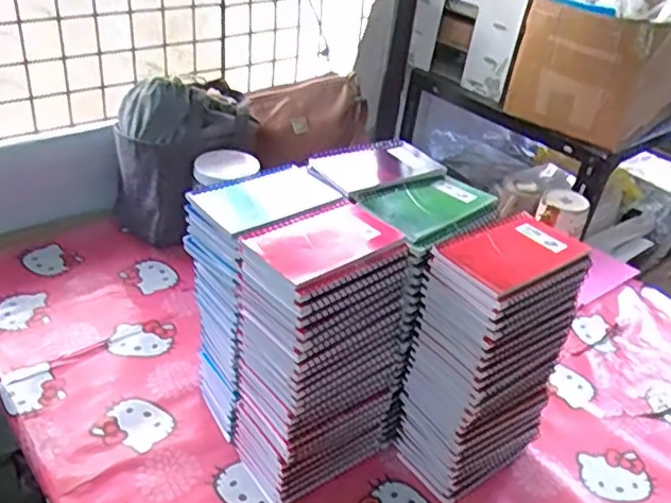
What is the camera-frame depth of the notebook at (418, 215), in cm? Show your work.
Edges: (358, 201), (496, 206)
Real size parallel to the image plane ≈ 14.4 cm
Apparent size = √((496 - 358)² + (206 - 201)²) = 138 px
Focal length ≈ 670 px
Distance from the camera = focal length × real size / apparent size = 670 × 14.4 / 138 = 69.9 cm
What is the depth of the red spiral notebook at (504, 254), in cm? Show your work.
Edges: (437, 248), (589, 251)
Real size parallel to the image plane ≈ 14.4 cm
Apparent size = √((589 - 437)² + (251 - 248)²) = 152 px
Distance from the camera = focal length × real size / apparent size = 670 × 14.4 / 152 = 63.5 cm
